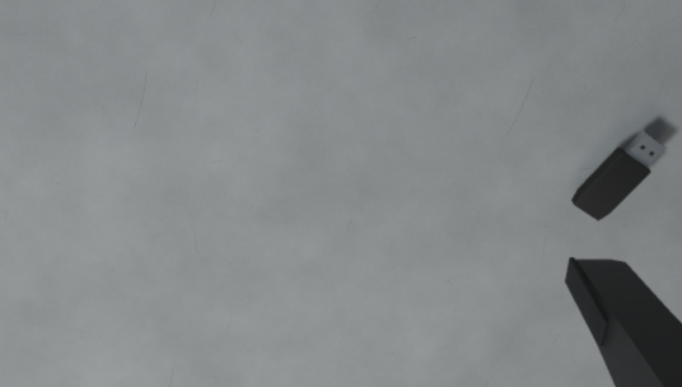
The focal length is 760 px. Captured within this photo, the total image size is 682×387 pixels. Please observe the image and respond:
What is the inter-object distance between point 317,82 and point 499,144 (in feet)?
0.29

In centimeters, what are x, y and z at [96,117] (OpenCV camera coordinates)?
(-11.3, -3.5, 34.1)

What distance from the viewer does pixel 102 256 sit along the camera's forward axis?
37.6 cm

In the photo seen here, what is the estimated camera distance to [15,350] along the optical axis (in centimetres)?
40.4

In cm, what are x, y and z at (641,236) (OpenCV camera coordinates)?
(14.3, 2.0, 37.3)

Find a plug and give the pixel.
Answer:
(617, 176)

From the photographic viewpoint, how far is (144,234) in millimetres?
370

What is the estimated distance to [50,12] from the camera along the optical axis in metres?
0.32

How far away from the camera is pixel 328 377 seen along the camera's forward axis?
1.355ft

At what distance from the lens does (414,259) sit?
1.241 ft

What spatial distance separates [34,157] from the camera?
35.0 centimetres

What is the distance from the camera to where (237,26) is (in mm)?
322
